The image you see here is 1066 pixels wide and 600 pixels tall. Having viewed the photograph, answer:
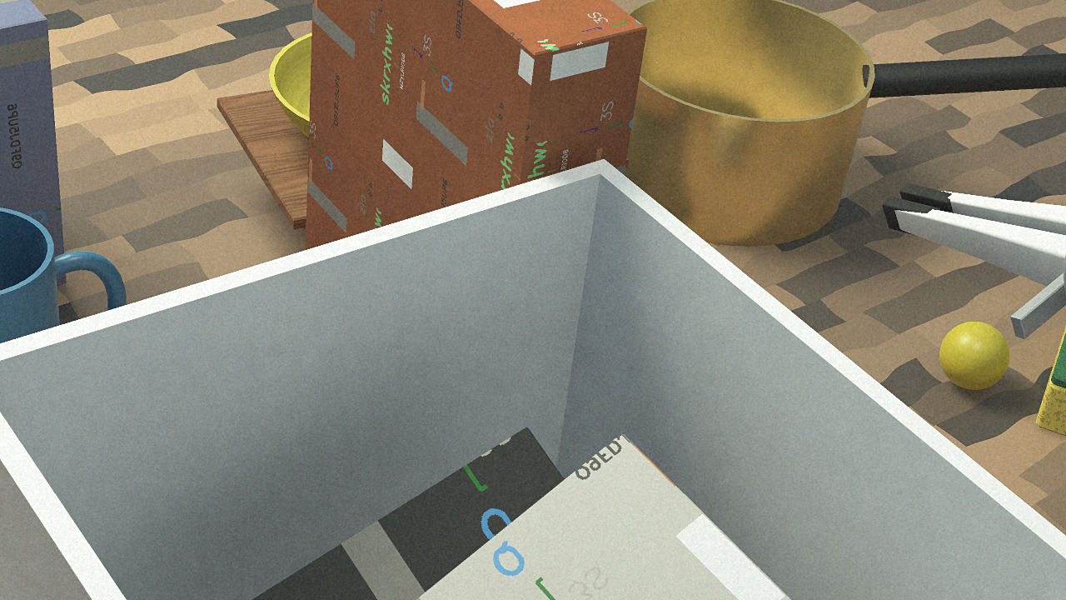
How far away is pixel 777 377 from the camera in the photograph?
70.6 cm

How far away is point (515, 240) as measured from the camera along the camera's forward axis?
2.491ft

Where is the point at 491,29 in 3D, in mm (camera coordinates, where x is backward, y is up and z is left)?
(-756, 116, 18)

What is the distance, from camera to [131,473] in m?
0.70

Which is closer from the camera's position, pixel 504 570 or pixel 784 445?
pixel 504 570

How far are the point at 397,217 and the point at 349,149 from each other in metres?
0.05

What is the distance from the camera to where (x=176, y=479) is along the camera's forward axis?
2.353 ft

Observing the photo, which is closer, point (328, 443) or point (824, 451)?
point (824, 451)

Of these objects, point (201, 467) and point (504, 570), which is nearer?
point (504, 570)

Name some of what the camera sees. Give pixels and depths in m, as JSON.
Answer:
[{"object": "ball", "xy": [974, 355], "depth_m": 1.005}]

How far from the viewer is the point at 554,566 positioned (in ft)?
2.18

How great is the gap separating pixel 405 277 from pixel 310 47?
38.8 centimetres

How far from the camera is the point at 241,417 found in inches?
28.32

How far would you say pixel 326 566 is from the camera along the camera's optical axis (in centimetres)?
68.8

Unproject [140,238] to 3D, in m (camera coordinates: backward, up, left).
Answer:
(-1.066, 0.037, 0.238)

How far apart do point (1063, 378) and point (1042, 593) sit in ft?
1.28

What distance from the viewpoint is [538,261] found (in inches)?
30.56

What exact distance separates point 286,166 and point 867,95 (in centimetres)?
36.7
